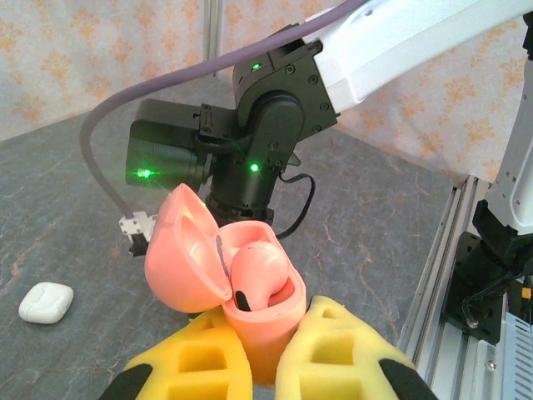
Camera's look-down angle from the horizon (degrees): 41
